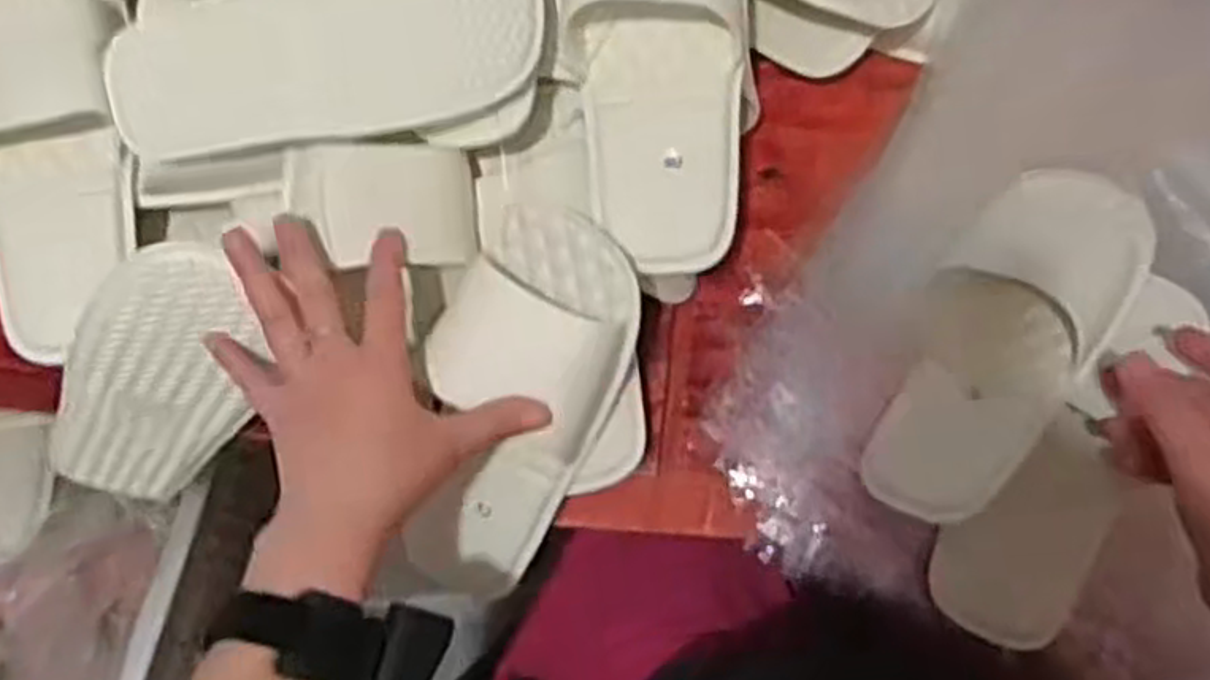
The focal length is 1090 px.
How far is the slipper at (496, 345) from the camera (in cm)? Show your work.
Edge pixels: (595, 223), (417, 575)
Actual size parallel to the image plane ≈ 21.5 cm
Size in the image = √((595 - 417)² + (575 - 223)²) = 394 px
Depth = focal length × actual size / size in the image = 1090 × 21.5 / 394 = 59.5 cm
